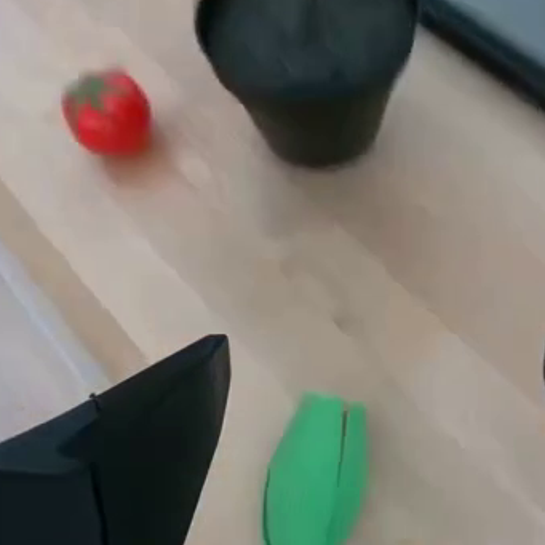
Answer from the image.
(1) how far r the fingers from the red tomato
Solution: 11.2 inches.
